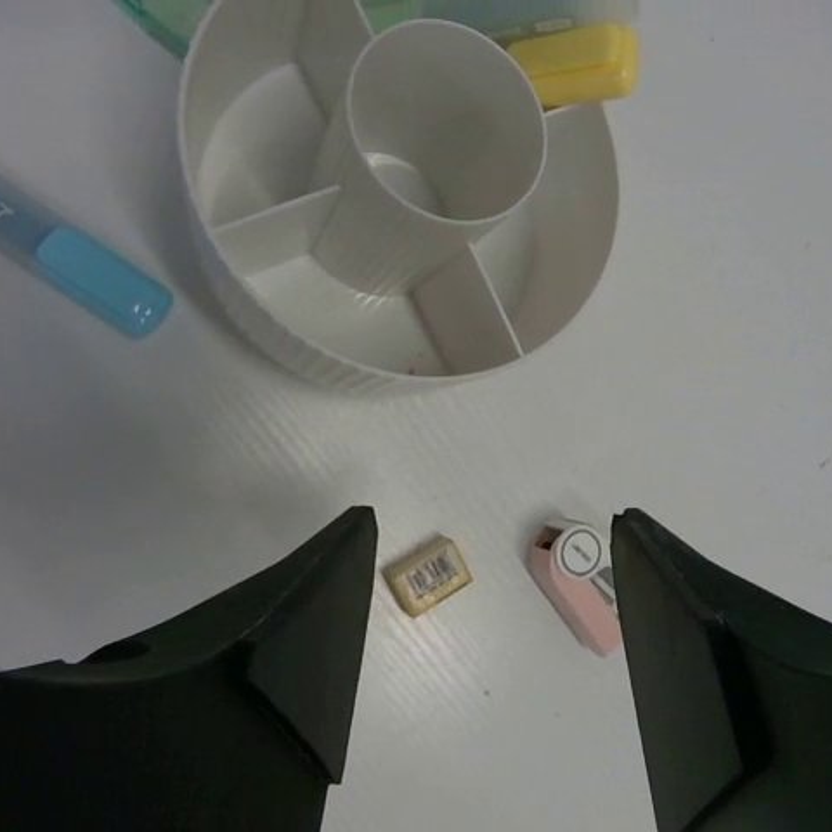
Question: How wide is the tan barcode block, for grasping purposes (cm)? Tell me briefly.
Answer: Measured across, the tan barcode block comes to 3.3 centimetres.

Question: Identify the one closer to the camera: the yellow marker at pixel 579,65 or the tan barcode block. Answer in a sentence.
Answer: Of the yellow marker at pixel 579,65 and the tan barcode block, the camera is closer to the yellow marker.

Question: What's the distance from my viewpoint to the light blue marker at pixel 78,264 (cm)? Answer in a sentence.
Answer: From where the picture was taken, the light blue marker at pixel 78,264 is about 24.7 centimetres away.

